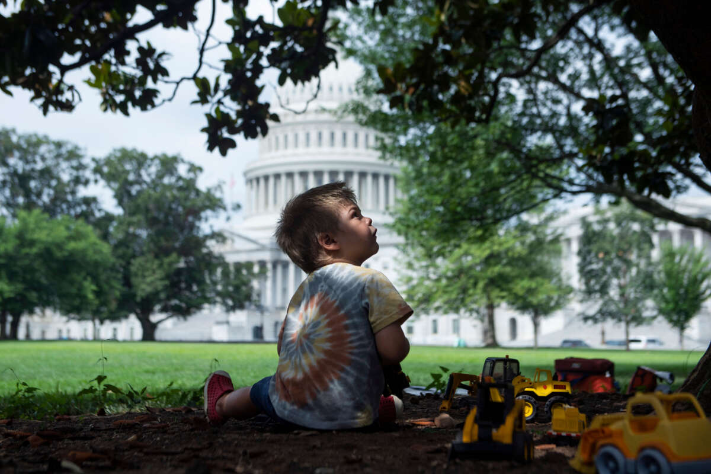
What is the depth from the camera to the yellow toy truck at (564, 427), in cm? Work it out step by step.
Edges: (566, 404), (566, 444)
True size across the view ~ 15.3 cm
Size in the image = 444 - 404 = 40 px
Focal length ~ 670 px
Depth = focal length * true size / size in the image = 670 * 15.3 / 40 = 256.3 cm
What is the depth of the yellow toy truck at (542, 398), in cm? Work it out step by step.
Edges: (515, 394), (571, 394)
True size across the view ~ 31.1 cm
Size in the image = 571 - 515 = 56 px
Depth = focal length * true size / size in the image = 670 * 31.1 / 56 = 372.1 cm
